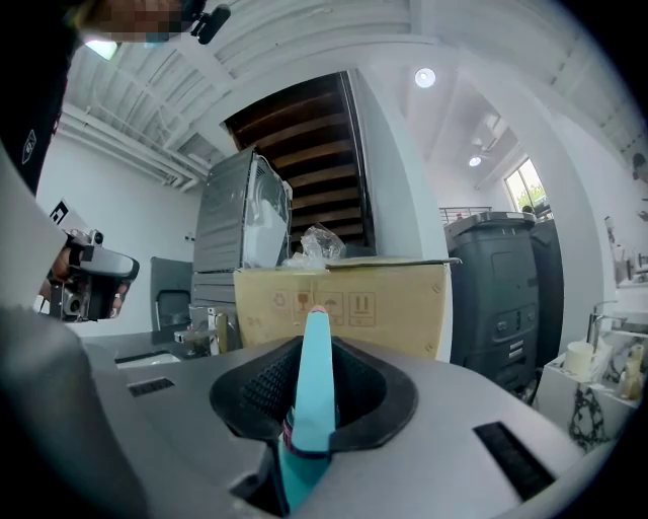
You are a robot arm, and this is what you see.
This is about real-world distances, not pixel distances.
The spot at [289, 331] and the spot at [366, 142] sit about 203.7 centimetres from each other.
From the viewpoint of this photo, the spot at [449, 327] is 38.9 centimetres away.
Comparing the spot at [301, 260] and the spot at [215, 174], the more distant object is the spot at [215, 174].
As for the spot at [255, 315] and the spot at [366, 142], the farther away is the spot at [366, 142].
